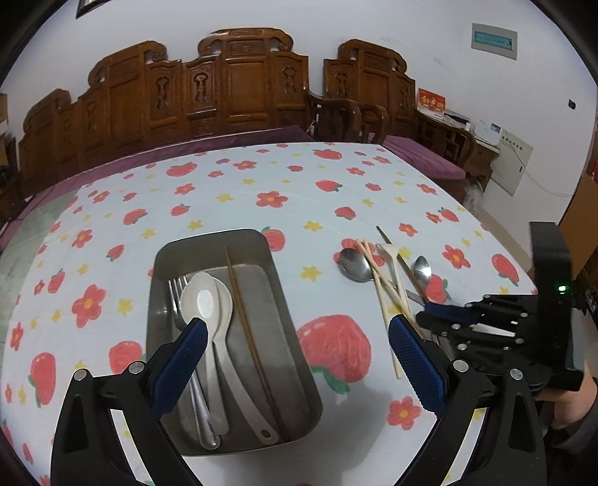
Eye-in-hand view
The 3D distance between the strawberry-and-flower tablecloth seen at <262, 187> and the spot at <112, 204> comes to 34.6 cm.
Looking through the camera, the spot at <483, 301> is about 17.5 cm away.
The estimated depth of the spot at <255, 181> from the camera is 44.3 cm.
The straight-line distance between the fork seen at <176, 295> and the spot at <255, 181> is 29.0 cm.
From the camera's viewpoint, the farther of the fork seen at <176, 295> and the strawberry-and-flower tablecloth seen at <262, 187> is the strawberry-and-flower tablecloth.
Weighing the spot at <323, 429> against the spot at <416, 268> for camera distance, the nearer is the spot at <323, 429>.
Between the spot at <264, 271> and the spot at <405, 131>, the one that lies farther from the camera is the spot at <405, 131>.
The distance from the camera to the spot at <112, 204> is 37.7 cm.
